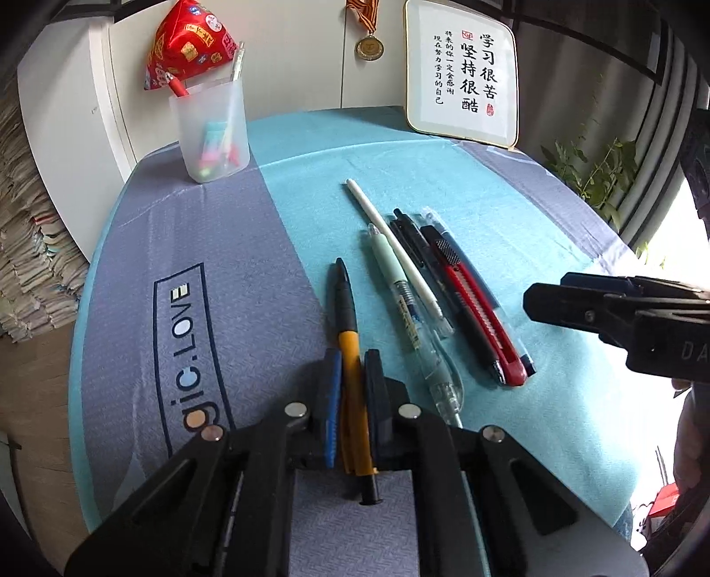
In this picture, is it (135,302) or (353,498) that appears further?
(135,302)

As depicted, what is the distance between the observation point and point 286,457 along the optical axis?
0.197 ft

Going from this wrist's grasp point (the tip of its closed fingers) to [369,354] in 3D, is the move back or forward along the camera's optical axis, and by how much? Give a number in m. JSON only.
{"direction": "back", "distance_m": 0.018}

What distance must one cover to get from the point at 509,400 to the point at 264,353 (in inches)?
5.05

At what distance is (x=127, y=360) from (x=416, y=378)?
0.162 meters

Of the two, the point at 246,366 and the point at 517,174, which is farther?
the point at 517,174

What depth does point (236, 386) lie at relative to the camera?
0.115 metres

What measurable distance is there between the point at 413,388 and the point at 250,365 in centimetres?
7.9

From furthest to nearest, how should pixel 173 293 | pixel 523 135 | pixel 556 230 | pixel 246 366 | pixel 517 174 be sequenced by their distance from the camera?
pixel 523 135
pixel 517 174
pixel 556 230
pixel 173 293
pixel 246 366

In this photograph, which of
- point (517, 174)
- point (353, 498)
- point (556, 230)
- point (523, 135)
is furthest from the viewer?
point (523, 135)

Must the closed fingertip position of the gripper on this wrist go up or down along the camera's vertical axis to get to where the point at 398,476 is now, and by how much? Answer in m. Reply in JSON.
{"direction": "down", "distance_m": 0.045}

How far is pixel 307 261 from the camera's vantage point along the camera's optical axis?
0.547 ft

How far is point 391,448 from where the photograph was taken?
0.068 metres

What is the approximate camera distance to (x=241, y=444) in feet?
0.217

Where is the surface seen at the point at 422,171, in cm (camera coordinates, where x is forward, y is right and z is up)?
(25.3, 6.7, 12.0)

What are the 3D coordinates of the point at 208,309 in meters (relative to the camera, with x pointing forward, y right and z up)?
(0.140, -0.085, -0.011)

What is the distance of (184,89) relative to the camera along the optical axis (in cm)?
17.0

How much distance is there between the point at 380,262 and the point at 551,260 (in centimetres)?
15.4

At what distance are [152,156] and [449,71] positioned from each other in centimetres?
44.9

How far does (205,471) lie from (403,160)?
29.8 centimetres

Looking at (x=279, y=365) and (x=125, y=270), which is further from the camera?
(x=125, y=270)

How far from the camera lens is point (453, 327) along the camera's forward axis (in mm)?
140

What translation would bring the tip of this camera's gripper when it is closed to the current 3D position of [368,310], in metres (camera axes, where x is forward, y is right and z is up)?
(0.017, 0.006, 0.023)

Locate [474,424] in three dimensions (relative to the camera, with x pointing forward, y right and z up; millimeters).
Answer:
(110, 56, -65)

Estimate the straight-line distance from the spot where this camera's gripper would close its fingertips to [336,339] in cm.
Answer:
1.5

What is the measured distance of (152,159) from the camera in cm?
27.2

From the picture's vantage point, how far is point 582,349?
0.445 ft
